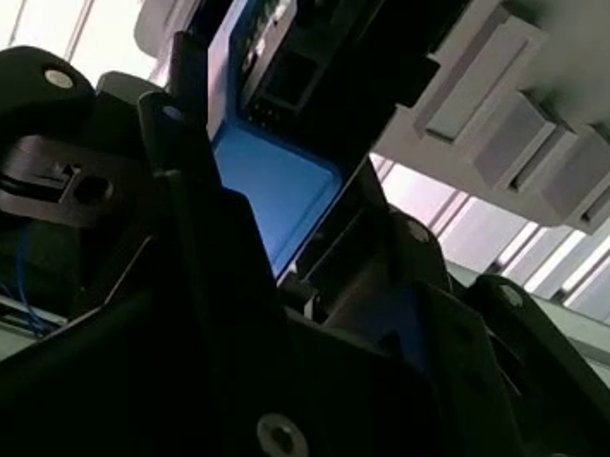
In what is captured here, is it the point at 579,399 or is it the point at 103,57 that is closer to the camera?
the point at 579,399

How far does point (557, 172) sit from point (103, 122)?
23.2cm

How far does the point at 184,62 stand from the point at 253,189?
1.58 inches

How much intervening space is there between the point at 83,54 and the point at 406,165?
0.460ft

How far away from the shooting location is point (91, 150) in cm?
9.9

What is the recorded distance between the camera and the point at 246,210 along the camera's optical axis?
0.314ft

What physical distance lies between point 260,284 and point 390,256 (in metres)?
0.04

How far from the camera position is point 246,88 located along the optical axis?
0.11 m

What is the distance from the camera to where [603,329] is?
14.65 inches

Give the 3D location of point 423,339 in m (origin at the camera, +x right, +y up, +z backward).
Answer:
(0.015, -0.014, -0.095)

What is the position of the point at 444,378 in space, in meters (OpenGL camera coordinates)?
(0.017, -0.018, -0.089)

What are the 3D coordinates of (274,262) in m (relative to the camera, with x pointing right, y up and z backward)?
(-0.006, -0.006, -0.124)

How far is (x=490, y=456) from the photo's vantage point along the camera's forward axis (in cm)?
8.1

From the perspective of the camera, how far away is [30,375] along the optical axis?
0.07 m

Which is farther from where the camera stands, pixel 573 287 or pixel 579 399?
pixel 573 287

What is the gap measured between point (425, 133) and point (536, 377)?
0.560 feet

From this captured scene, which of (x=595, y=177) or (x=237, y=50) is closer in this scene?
(x=237, y=50)

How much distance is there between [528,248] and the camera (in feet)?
1.10

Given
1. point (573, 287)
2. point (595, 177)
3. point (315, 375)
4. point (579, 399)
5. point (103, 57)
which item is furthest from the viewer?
point (573, 287)

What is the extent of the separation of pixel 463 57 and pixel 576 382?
0.18 meters

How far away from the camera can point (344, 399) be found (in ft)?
0.28

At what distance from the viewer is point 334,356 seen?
9.0 cm

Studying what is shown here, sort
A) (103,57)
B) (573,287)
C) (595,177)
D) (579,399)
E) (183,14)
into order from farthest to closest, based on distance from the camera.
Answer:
1. (573,287)
2. (595,177)
3. (103,57)
4. (183,14)
5. (579,399)
